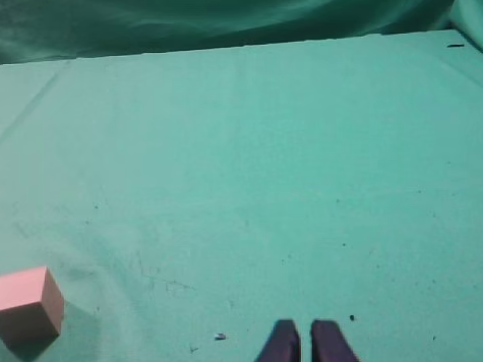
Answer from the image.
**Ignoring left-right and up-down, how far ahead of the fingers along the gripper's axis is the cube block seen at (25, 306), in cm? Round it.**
12cm

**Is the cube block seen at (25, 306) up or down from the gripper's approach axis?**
down

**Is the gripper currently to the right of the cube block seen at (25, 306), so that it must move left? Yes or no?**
yes

